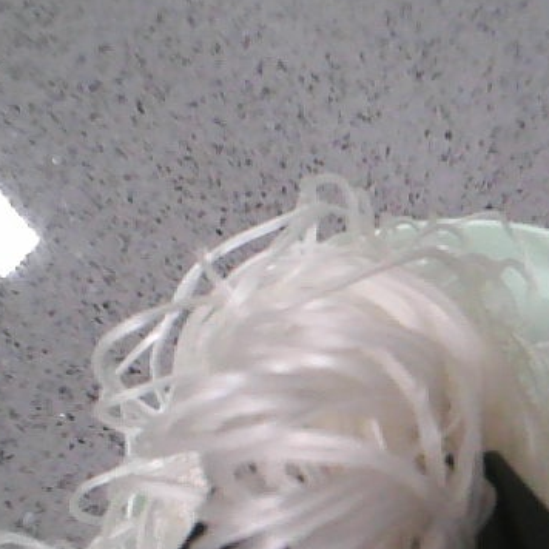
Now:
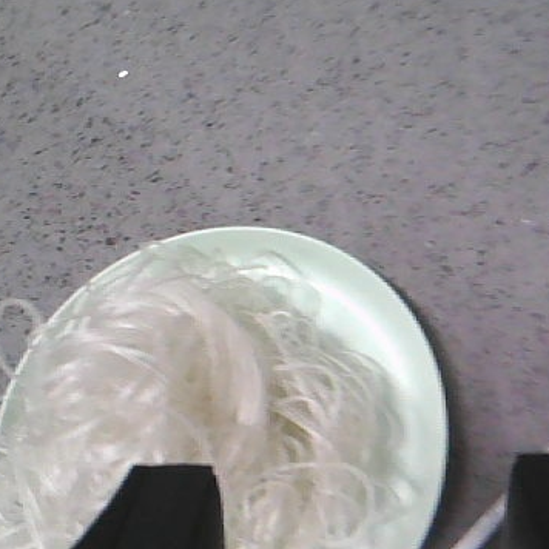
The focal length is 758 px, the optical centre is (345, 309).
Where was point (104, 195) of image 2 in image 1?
[277, 163]
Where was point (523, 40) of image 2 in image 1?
out of view
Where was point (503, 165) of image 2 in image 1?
out of view
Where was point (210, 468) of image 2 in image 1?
on the gripper
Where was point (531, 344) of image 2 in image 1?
out of view
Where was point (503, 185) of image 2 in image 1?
out of view
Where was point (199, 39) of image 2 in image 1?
out of view
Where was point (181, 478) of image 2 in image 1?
on the gripper
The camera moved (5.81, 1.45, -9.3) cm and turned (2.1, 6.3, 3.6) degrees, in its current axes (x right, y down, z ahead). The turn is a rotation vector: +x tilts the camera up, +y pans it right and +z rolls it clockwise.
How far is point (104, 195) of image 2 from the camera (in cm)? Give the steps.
Match in image 1: (277, 163)
Lens distortion: small
With the camera's turn undone = (277, 163) rotated by (-2.1, -6.3, -3.6) degrees = (184, 197)
Parallax in x = 184 − 104 = 80 px
Pixels from centre = 184 − 345 = -161 px
Depth = (focal length × move right − pixels from centre × move ahead) ÷ parallax = (758 × 5.81 − (-161) × (-9.3)) ÷ 80 = (4403.98 − 1497.3) ÷ 80 = 2906.68 ÷ 80 = 36.3 cm
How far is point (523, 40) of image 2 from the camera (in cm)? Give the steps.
Match in image 1: out of view, so can't triangulate
Depth by eye ≈ 37.2 cm
